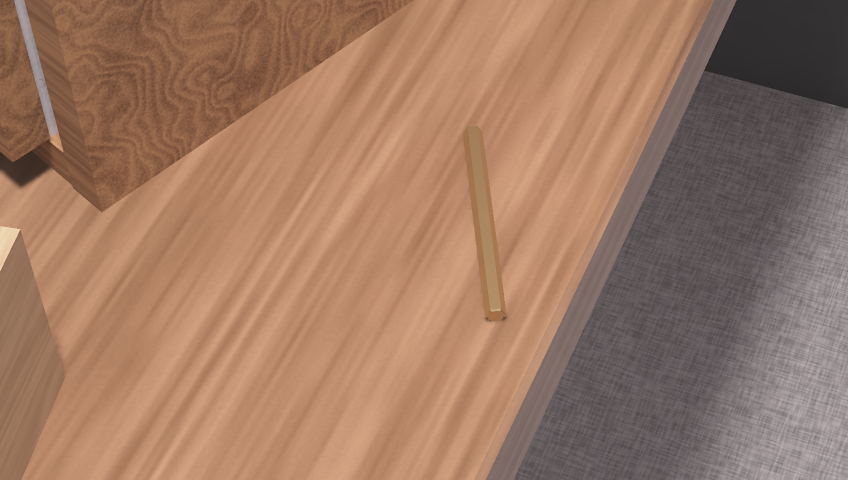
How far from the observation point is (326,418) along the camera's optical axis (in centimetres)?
41.8

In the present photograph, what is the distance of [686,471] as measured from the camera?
1.231 meters

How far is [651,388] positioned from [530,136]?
0.823 meters

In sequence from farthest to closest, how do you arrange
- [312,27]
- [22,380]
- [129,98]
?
[312,27]
[129,98]
[22,380]

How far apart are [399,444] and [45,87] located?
130mm

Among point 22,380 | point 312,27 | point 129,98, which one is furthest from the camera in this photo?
point 312,27

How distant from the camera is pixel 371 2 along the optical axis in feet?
1.635

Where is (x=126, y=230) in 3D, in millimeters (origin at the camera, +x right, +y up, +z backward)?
(-76, 2, -458)

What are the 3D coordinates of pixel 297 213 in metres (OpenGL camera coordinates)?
(-0.033, 0.007, -0.460)

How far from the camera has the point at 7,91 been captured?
0.440 m

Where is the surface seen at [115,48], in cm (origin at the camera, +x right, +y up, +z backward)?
(-7.5, 4.6, -43.2)

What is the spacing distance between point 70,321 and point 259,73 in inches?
3.43

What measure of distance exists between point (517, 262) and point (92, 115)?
0.111 meters

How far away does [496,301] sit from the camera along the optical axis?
0.434 m

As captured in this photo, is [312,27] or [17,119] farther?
[312,27]

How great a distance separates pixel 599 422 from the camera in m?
1.259

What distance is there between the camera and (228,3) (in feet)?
1.488

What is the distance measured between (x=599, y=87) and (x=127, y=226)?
0.436 ft

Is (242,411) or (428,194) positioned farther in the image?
(428,194)

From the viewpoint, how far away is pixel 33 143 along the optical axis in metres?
0.457

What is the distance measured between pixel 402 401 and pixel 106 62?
0.109 m

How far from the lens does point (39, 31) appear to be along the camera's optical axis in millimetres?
423

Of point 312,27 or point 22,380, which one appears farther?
point 312,27
